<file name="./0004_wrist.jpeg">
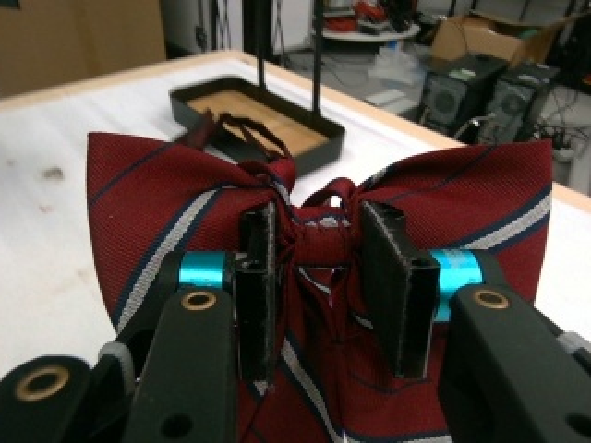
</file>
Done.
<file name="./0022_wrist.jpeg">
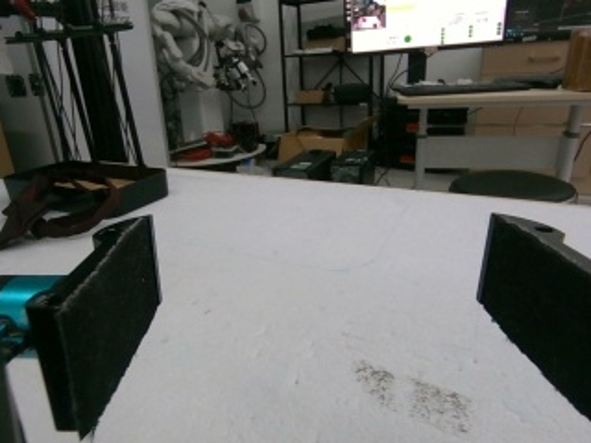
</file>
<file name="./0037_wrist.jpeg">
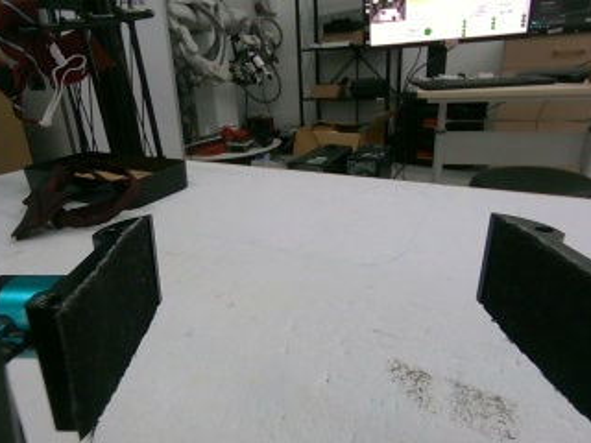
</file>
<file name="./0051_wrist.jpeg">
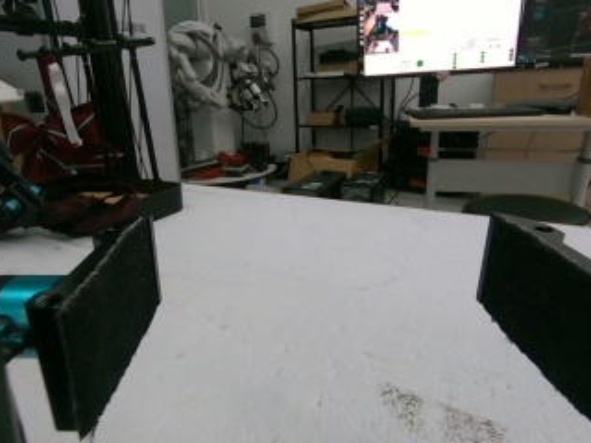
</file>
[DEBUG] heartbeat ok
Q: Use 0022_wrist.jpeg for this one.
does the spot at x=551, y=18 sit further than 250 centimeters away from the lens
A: No
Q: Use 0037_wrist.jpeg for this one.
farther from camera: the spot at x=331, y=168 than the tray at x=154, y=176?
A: Yes
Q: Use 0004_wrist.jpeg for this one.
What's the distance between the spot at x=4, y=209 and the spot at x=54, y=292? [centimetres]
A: 11.7
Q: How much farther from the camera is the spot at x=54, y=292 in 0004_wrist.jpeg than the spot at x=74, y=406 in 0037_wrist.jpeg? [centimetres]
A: 19.8
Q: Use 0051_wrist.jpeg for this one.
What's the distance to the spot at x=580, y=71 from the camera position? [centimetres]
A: 205.4
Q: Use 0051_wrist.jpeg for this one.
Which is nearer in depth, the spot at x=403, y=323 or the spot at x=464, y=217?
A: spot at x=403, y=323
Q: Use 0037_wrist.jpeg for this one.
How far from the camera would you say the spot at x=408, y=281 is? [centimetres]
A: 25.7
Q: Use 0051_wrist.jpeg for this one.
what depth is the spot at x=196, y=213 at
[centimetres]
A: 45.9
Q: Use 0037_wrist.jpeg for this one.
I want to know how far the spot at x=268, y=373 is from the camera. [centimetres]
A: 18.7
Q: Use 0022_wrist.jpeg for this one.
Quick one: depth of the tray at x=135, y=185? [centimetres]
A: 42.3
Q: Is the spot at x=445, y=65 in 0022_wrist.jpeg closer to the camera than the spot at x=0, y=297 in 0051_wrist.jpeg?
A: No
